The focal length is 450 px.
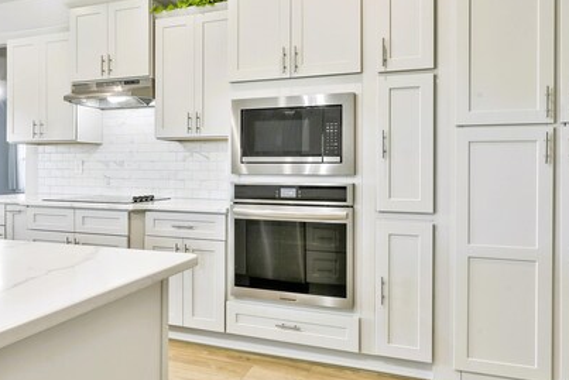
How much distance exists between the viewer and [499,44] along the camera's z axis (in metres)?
2.30

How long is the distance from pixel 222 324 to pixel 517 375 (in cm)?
167

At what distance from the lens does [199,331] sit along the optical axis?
3037mm

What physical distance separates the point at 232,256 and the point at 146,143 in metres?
1.44

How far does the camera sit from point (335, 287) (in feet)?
8.76

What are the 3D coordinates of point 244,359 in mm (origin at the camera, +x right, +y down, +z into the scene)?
(-244, 1031, 2790)

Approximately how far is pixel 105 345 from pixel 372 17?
222 cm

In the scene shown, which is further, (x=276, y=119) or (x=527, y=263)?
(x=276, y=119)

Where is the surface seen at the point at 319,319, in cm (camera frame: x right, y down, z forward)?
(20, 76, 269)

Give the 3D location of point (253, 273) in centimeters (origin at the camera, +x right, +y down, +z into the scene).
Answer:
(-20, 52, 284)

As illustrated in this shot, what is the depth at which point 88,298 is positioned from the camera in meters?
0.84

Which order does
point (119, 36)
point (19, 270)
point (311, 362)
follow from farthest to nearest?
1. point (119, 36)
2. point (311, 362)
3. point (19, 270)

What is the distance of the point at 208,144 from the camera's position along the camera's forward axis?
11.5ft

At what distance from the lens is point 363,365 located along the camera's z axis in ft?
8.71

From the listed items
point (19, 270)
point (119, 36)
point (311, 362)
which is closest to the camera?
point (19, 270)

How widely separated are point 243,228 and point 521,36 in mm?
1870

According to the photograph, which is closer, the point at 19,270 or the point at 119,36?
the point at 19,270

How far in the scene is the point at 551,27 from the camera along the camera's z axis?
7.28 feet

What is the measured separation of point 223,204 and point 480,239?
1693mm

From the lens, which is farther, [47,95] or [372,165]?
[47,95]

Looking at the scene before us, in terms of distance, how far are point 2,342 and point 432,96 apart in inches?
89.6

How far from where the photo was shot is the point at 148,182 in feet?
12.3

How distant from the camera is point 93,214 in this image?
10.4ft
